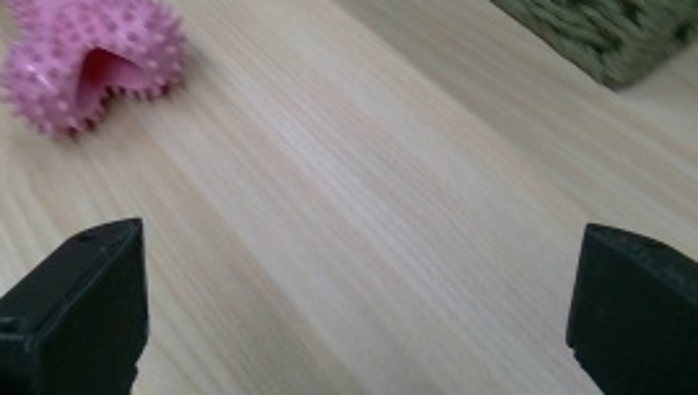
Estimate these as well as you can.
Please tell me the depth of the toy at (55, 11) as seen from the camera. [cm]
17.0 cm
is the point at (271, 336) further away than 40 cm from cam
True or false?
false
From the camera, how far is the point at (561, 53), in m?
0.196 m
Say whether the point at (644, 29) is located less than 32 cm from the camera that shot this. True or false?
true
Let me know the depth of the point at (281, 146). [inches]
7.0 in
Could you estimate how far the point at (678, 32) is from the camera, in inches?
7.2 in
